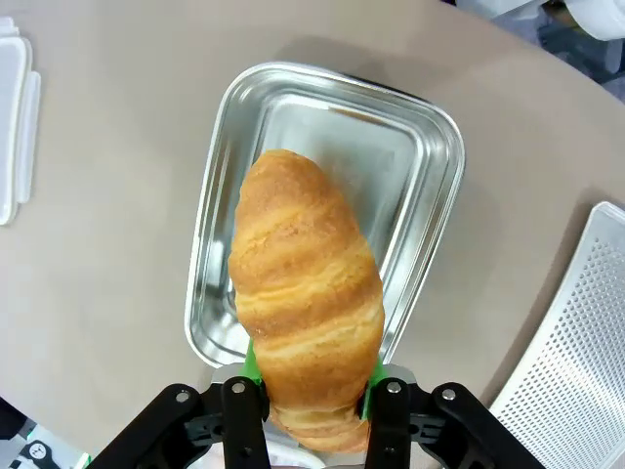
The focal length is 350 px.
- How far does the surface at <114, 113> lie from the point of view of this shot in m? Tell me briefly.
- About 0.223 m from the camera.
- how far away is the surface at <328, 169> from the camera in this shot
Give it in m. Tell me briefly.
- That's 0.221 m.
- Which sits closer to the camera, the surface at <487, 255> or the surface at <184, 396>, in this frame? Tell me briefly.
- The surface at <184, 396> is closer.
